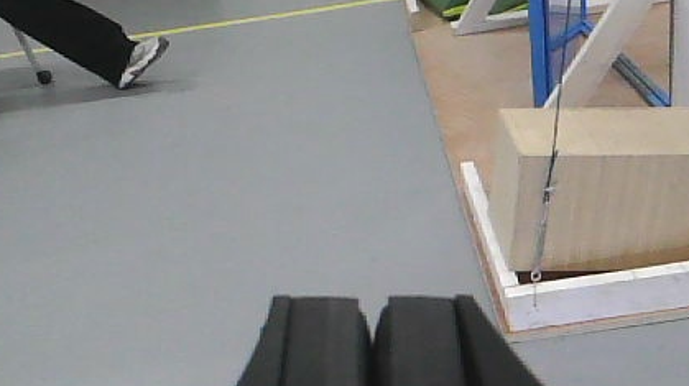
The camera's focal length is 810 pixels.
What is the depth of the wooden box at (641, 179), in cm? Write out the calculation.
Actual size ~ 30.0 cm
Opposite edges: (641, 109), (641, 265)
Apparent size = 265 - 109 = 156 px
Distance from the camera = focal length * actual size / apparent size = 810 * 30.0 / 156 = 155.8 cm
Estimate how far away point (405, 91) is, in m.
2.647
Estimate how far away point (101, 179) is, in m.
2.377
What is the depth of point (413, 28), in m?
3.129
